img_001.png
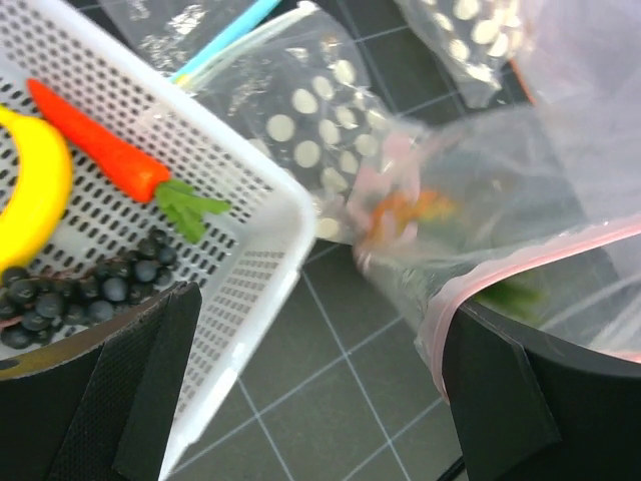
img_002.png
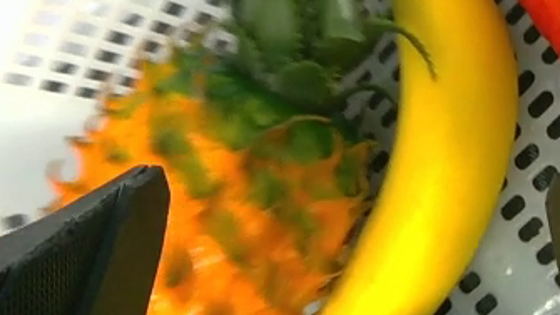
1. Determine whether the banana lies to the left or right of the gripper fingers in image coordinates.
right
